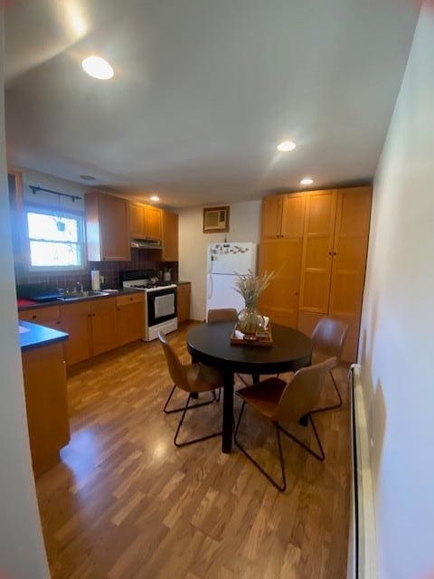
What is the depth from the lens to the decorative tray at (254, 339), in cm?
187.2
